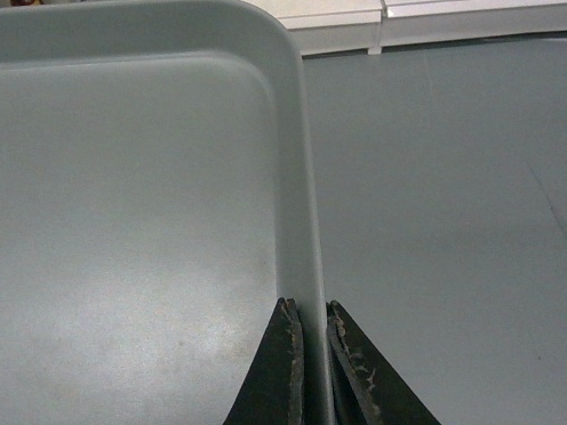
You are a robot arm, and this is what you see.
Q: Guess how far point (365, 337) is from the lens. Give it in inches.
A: about 3.3 inches
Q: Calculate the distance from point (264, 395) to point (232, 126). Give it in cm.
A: about 8.3 centimeters
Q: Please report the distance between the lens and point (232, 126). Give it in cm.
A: about 13.2 centimeters
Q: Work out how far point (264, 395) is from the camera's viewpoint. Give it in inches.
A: about 2.7 inches
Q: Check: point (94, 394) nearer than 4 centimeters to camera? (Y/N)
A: N
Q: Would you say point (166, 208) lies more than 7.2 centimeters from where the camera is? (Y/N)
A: Y
